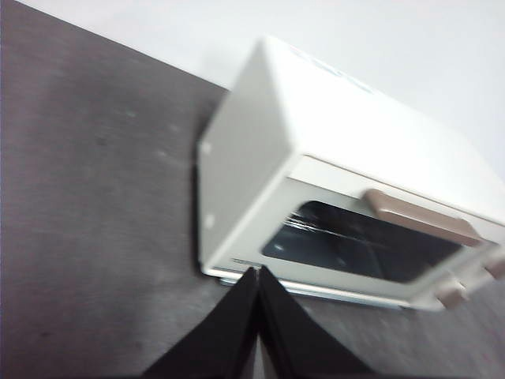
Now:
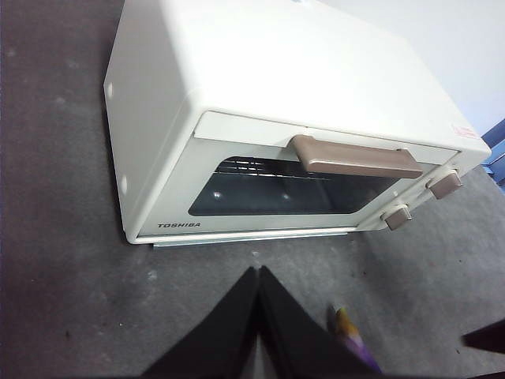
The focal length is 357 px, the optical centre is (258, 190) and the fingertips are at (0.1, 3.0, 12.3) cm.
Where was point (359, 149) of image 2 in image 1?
[425, 211]
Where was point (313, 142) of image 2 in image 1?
[385, 196]
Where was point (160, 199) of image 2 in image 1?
[243, 232]
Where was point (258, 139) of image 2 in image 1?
[338, 187]
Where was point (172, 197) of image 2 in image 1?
[253, 233]
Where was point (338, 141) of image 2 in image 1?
[406, 200]
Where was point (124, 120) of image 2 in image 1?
[217, 169]
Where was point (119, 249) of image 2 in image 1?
[191, 280]
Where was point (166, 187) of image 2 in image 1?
[251, 221]
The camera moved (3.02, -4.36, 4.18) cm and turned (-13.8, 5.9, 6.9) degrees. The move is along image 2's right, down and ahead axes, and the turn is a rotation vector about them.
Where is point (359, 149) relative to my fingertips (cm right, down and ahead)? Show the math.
Same point in image 1: (425, 211)
Lens distortion: small
Without the rotation = (425, 211) rotated by (13.8, -5.9, -6.9) degrees = (381, 107)
Shift in y = 107 - 149 = -42 px
Pixels from centre = 107 - 190 = -83 px
Depth = (focal length · move down - pixels from centre · move ahead) / shift = (357 · (-4.36) - (-83) · 4.18) / (-42) = (-1556.52 - (-346.94)) / (-42) = -1209.58 / (-42) = 28.8 cm
Right of the camera = (x - centre x) · depth / focal length = (359 - 258) · 28.8 / 357 = 8.1 cm
Down from the camera = (y - centre y) · depth / focal length = (149 - 190) · 28.8 / 357 = -3.3 cm
Offset = (right, down, depth) - fingertips = (8.1, -3.3, 28.8) - (0.1, 3.0, 12.3) = (8.0, -6.3, 16.5) cm
Between the fingers? no
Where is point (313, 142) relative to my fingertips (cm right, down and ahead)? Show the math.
Same point in image 1: (385, 196)
Lens distortion: small
Without the rotation = (385, 196) rotated by (13.8, -5.9, -6.9) degrees = (343, 97)
Shift in y = 97 - 142 = -45 px
Pixels from centre = 97 - 190 = -93 px
Depth = (focal length · move down - pixels from centre · move ahead) / shift = (357 · (-4.36) - (-93) · 4.18) / (-45) = (-1556.52 - (-388.74)) / (-45) = -1167.78 / (-45) = 26.0 cm
Right of the camera = (x - centre x) · depth / focal length = (313 - 258) · 26.0 / 357 = 4.0 cm
Down from the camera = (y - centre y) · depth / focal length = (142 - 190) · 26.0 / 357 = -3.5 cm
Offset = (right, down, depth) - fingertips = (4.0, -3.5, 26.0) - (0.1, 3.0, 12.3) = (3.9, -6.5, 13.7) cm
Between the fingers? no
